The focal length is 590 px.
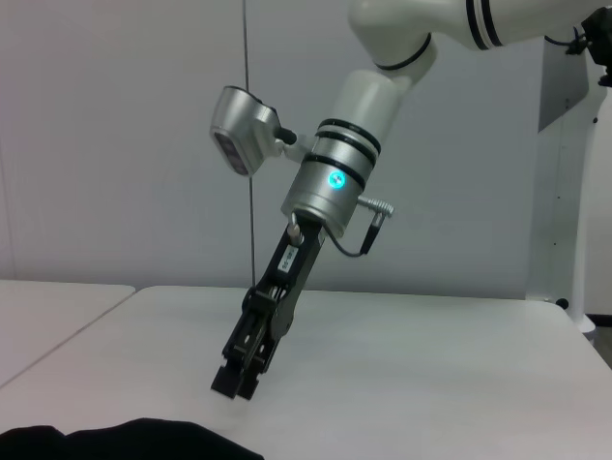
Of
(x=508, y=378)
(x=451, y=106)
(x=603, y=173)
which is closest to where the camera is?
(x=508, y=378)

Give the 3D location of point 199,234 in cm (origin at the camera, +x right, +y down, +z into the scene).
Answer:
(-15.4, 0.7, 85.3)

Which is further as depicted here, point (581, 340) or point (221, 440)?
point (581, 340)

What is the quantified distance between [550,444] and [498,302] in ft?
1.083

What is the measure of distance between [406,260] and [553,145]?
1137 millimetres

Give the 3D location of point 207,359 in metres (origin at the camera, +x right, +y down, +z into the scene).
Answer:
(-0.102, 0.134, 0.609)

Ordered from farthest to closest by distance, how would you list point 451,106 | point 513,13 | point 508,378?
1. point 451,106
2. point 508,378
3. point 513,13

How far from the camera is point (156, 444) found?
43.3 centimetres

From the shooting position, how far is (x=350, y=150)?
47.6 cm

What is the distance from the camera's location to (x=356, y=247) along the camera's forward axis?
81.7 centimetres

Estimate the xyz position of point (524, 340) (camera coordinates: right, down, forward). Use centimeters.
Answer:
(23.9, 12.1, 65.1)

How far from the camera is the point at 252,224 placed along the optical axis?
841 millimetres

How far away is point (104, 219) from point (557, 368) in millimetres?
630

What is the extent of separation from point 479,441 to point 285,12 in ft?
1.845

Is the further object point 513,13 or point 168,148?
point 168,148

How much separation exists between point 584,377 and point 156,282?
1.911ft

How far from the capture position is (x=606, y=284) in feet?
7.572

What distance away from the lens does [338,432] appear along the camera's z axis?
0.473 metres

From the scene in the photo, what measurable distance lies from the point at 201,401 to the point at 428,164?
43.5 cm

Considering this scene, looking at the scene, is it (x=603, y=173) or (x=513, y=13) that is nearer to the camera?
(x=513, y=13)

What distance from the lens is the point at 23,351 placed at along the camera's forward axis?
2.080 feet

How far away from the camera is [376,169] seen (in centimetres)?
79.3

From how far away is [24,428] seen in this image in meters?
0.455
